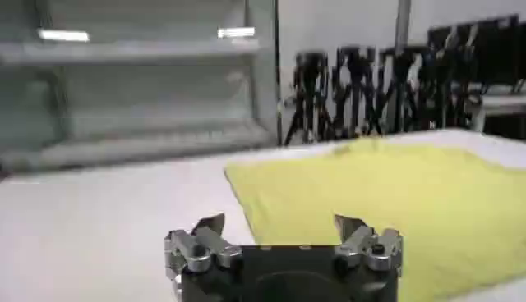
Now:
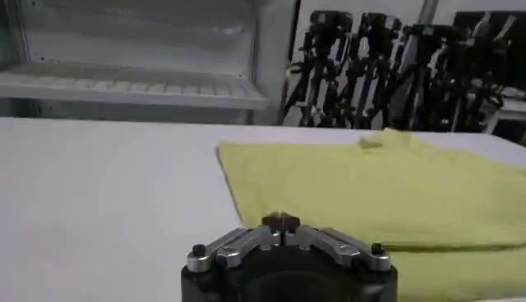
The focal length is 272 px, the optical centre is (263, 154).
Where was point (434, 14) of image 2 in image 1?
[407, 33]
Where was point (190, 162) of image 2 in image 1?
[206, 180]
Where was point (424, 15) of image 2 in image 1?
[399, 35]
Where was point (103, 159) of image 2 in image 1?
[148, 186]
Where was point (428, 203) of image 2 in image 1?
[378, 181]
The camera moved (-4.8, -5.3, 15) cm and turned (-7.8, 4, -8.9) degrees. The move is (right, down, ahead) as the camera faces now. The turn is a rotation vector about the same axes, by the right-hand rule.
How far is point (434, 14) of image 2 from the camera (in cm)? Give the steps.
Same point in image 1: (407, 33)
Lens distortion: small
With the camera's turn undone = (407, 33) rotated by (7.8, -4, 8.9) degrees = (412, 15)
Parallax in x = 412 - 434 = -22 px
Pixels from centre = 412 - 263 = 149 px
Depth = (focal length * move right - pixels from centre * move ahead) / parallax = (272 * (-4.8) - 149 * 15) / (-22) = (-1305.6 - 2235) / (-22) = -3540.6 / (-22) = 160.9 cm
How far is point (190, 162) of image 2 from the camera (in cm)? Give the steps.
Same point in image 1: (206, 180)
Lens distortion: small
With the camera's turn undone = (206, 180) rotated by (7.8, -4, 8.9) degrees = (185, 132)
Parallax in y = 132 - 162 = -30 px
Pixels from centre = 132 - 154 = -22 px
Depth = (focal length * move down - pixels from centre * move ahead) / parallax = (272 * (-5.3) - (-22) * 15) / (-30) = (-1441.6 - (-330)) / (-30) = -1111.6 / (-30) = 37.1 cm
